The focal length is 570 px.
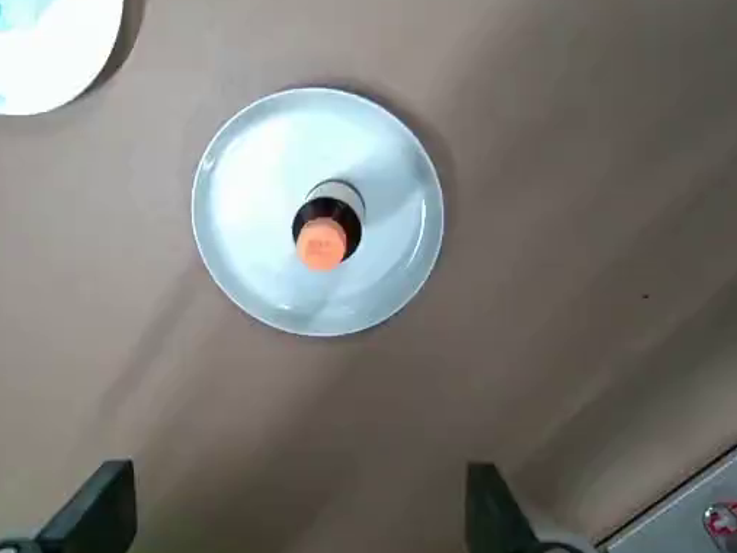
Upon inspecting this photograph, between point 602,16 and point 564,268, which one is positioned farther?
point 564,268

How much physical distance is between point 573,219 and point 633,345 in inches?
4.67

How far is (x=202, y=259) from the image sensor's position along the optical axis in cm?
42.7

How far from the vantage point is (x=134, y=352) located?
0.481 m

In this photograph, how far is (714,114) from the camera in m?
0.392

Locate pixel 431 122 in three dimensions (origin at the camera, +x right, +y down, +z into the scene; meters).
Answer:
(0.043, -0.108, 0.401)

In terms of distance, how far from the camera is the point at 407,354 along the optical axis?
46.8 cm

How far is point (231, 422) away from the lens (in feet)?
1.647

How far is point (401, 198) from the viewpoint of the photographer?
416 millimetres

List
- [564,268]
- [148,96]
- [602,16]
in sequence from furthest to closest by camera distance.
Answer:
[564,268], [148,96], [602,16]

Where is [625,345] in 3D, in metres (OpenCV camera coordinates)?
(0.203, 0.055, 0.457)

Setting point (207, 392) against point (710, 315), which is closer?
point (710, 315)

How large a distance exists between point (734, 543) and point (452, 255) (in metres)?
0.293

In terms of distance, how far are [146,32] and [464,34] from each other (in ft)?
0.717

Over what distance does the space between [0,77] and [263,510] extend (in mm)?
430

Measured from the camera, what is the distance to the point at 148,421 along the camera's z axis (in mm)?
506

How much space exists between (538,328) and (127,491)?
376 mm

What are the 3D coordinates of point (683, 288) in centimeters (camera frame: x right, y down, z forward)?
(23.7, 1.0, 43.7)

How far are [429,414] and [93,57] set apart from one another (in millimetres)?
378

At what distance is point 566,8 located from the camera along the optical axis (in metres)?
0.372

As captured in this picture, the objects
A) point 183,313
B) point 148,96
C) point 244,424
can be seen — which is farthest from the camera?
point 244,424

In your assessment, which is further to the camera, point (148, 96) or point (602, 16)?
point (148, 96)

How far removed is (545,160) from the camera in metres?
0.408
